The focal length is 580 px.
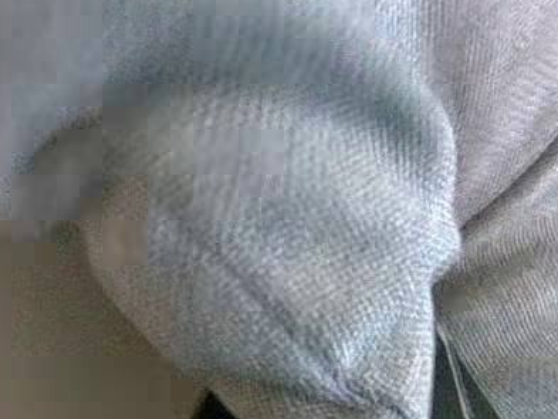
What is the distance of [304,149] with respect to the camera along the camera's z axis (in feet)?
0.193

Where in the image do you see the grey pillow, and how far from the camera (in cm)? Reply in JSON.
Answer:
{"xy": [297, 330], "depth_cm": 5.6}

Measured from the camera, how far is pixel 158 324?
61mm

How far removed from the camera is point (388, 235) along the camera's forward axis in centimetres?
6.1

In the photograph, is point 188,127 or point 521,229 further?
point 521,229

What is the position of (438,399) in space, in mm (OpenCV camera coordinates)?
(19, 22, 66)

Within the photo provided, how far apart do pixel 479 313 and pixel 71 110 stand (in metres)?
0.068

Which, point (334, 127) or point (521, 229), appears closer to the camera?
point (334, 127)

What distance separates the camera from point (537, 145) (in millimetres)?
83

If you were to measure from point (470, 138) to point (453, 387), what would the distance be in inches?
1.30

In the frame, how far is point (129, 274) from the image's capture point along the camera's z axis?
6.0cm

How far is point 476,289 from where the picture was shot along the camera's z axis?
0.091 metres

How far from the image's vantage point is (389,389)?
59mm

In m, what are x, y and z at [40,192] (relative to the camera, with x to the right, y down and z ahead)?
(-0.026, -0.002, 0.064)

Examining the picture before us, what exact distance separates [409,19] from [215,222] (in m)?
0.034

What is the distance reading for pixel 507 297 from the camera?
91 millimetres
